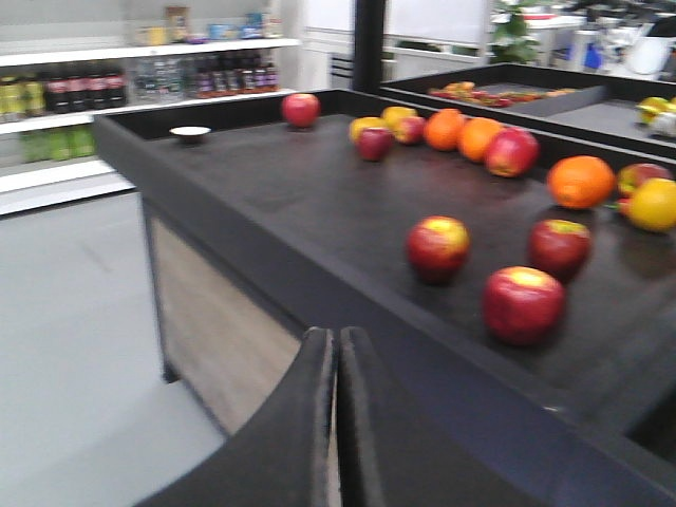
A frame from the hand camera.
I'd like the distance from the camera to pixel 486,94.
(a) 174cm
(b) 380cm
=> a
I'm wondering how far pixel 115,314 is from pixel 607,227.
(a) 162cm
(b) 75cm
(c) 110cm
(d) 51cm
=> a
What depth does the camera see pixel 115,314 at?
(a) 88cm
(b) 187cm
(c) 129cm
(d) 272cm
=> b
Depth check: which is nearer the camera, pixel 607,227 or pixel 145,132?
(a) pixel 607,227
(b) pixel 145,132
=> a
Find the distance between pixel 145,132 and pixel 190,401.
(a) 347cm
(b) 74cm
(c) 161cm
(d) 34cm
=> b
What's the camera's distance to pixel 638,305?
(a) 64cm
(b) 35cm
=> a
